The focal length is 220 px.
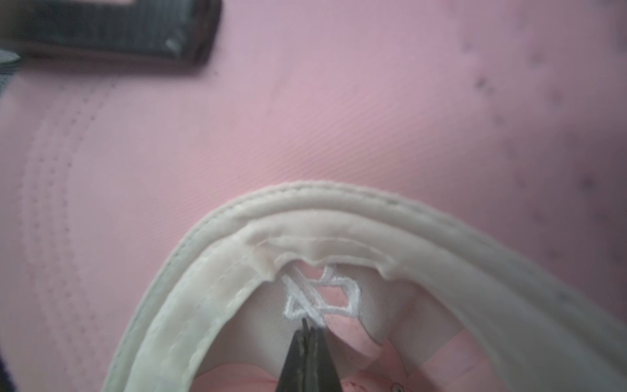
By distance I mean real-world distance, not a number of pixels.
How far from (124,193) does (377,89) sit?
8.0 cm

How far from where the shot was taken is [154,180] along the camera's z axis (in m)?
0.068

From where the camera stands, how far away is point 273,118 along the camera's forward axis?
0.194ft

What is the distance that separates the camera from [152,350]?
0.237ft

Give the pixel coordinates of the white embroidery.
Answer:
[322,294]

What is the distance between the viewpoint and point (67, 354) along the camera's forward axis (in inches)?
2.88

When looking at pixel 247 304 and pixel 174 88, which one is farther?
pixel 247 304

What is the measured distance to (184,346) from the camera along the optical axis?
76 millimetres

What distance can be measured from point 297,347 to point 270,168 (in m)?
0.059

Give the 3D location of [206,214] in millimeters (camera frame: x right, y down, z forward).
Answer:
(-31, 2, 67)

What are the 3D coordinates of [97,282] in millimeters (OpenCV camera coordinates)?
(-71, 23, 73)

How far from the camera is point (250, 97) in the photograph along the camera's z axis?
60 millimetres

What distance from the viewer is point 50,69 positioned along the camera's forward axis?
6.4cm

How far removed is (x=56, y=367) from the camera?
0.073 m

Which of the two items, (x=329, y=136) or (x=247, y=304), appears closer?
(x=329, y=136)

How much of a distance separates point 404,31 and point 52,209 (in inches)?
4.44

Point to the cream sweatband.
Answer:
(339, 210)

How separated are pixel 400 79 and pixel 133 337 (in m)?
0.108
